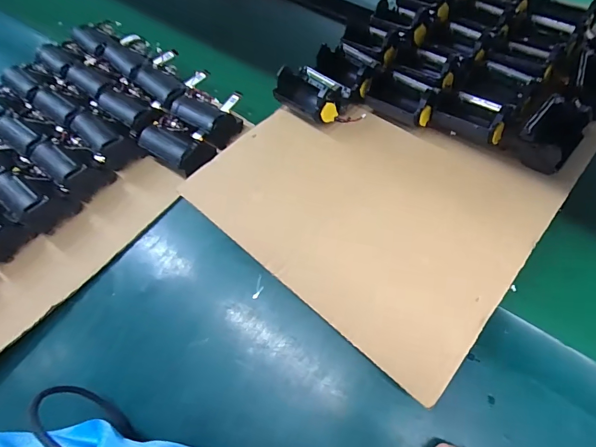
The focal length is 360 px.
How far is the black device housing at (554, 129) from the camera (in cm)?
35.2
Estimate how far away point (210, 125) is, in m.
0.398
